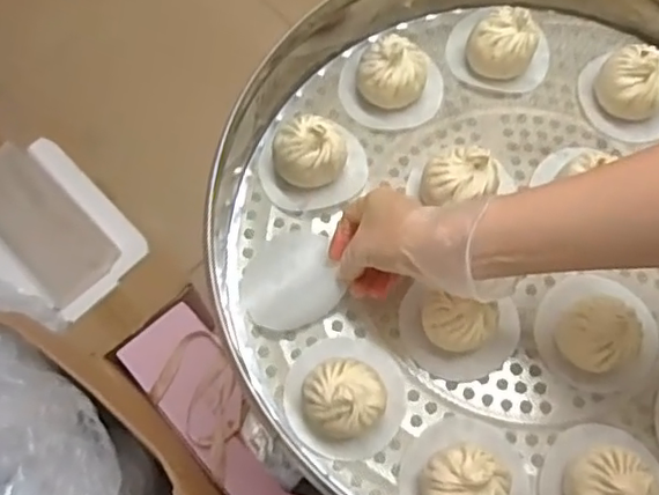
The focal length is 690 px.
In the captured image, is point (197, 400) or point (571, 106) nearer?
point (571, 106)

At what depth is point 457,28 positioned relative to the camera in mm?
653

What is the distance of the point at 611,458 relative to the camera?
48.2 centimetres

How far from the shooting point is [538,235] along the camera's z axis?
1.391ft

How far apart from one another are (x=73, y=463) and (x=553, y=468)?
17.48 inches

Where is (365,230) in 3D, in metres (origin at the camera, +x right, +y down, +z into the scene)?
(0.026, -0.012, 0.493)

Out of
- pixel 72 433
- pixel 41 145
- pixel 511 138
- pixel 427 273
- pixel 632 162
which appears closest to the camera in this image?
pixel 632 162

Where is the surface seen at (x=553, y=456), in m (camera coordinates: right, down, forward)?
(0.173, 0.161, 0.529)

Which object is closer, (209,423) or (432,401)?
(432,401)

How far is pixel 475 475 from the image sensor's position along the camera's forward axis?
0.470 metres

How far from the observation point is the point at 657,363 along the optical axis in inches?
21.64

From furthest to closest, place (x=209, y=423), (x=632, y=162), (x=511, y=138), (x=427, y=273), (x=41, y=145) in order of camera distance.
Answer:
(x=41, y=145), (x=209, y=423), (x=511, y=138), (x=427, y=273), (x=632, y=162)

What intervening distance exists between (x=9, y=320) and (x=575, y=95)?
66.8 cm

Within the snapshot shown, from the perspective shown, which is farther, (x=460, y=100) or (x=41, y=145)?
(x=41, y=145)

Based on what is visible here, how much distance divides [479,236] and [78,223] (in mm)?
945

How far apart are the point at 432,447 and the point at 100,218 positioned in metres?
0.734

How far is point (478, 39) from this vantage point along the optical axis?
619 millimetres

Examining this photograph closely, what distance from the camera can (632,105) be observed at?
600mm

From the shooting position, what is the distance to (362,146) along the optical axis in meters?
0.630

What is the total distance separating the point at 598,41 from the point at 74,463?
25.61 inches

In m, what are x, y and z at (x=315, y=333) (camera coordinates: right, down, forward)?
(-0.012, 0.071, 0.565)

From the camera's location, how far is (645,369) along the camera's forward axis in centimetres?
54.9

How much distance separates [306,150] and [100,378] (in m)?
0.503
